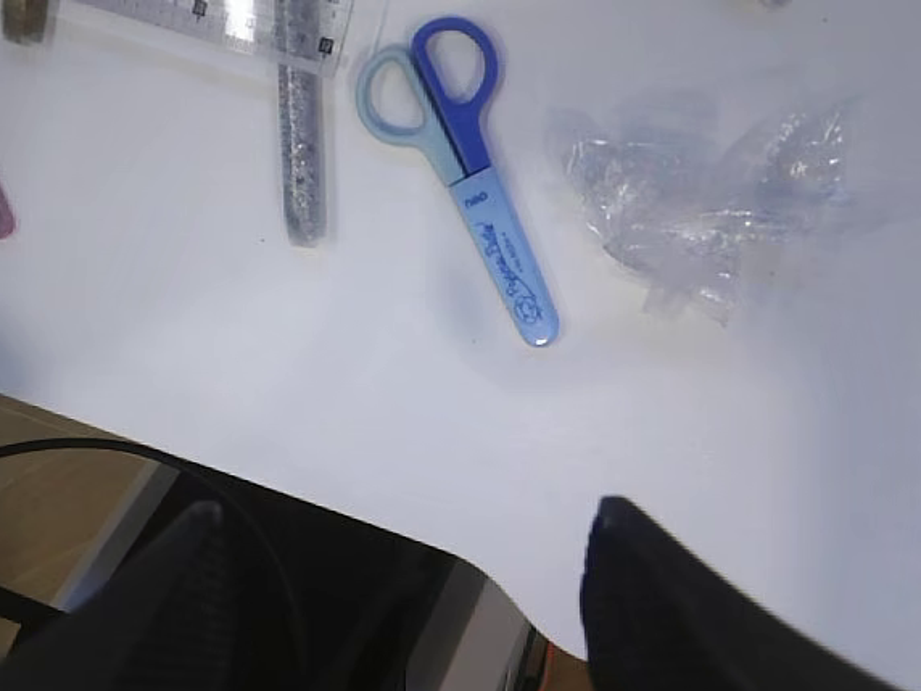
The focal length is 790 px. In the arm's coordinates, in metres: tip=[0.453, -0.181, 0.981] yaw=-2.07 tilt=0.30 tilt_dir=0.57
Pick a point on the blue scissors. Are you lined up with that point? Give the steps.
Blue scissors: pixel (446, 137)
Where the gripper would land: (522, 289)
Gap right in the image: about -0.031 m
Gap up in the image: about 0.054 m
Image right, in the arm's axes = (cos(yaw), sin(yaw)) = (cos(-2.07), sin(-2.07)) = (-0.479, -0.878)
Image up, in the arm's axes = (-sin(yaw), cos(yaw)) = (0.878, -0.479)
Move = gap right * image right + gap up * image up = -0.031 * (-0.479, -0.878) + 0.054 * (0.878, -0.479) = (0.062, 0.001) m
Target = tip + move = (0.453, -0.181) + (0.062, 0.001) = (0.515, -0.180) m
Length of the move = sqrt(0.062^2 + 0.001^2) = 0.062 m
Lined up (within 0.02 m)? 0.062 >= 0.02, so no
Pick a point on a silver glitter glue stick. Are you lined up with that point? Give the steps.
Silver glitter glue stick: pixel (300, 89)
Where the gripper would land: (522, 289)
Gap right in the image: about -0.085 m
Gap up in the image: about 0.071 m
Image right, in the arm's axes = (cos(yaw), sin(yaw)) = (cos(-2.07), sin(-2.07)) = (-0.479, -0.878)
Image up, in the arm's axes = (-sin(yaw), cos(yaw)) = (0.878, -0.479)
Move = gap right * image right + gap up * image up = -0.085 * (-0.479, -0.878) + 0.071 * (0.878, -0.479) = (0.103, 0.041) m
Target = tip + move = (0.453, -0.181) + (0.103, 0.041) = (0.556, -0.140) m
Length of the move = sqrt(0.103^2 + 0.041^2) = 0.111 m
Lined up (within 0.02 m)? 0.111 >= 0.02, so no
